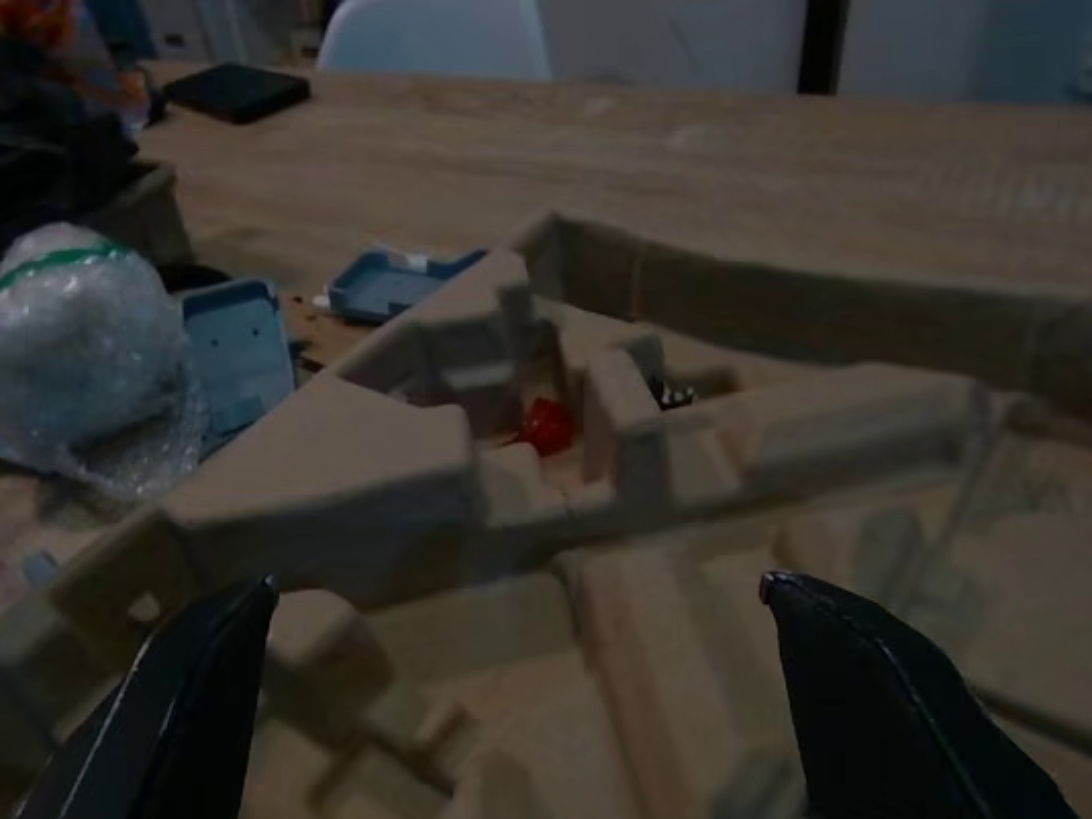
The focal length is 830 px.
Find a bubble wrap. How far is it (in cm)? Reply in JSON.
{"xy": [66, 362], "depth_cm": 28.4}
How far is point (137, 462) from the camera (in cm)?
30.5
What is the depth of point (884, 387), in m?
0.231
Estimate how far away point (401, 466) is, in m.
0.221
